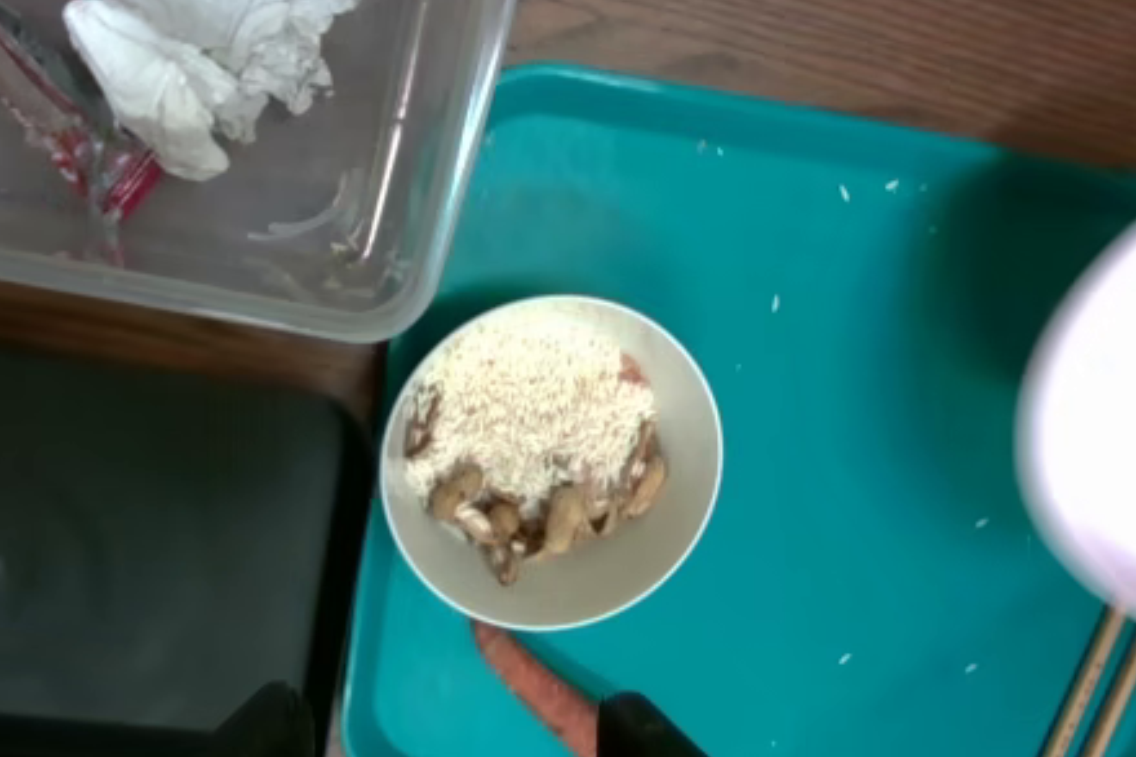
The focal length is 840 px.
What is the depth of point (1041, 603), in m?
0.390
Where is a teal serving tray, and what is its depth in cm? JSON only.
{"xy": [853, 254], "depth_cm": 33.2}
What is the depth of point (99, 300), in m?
0.298
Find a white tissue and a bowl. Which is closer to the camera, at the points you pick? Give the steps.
White tissue: at (200, 37), depth ≈ 24.6 cm
Bowl: at (584, 585), depth ≈ 31.5 cm
Comparison: 24.6 < 31.5
Closer to the camera: white tissue
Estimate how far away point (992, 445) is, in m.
0.364
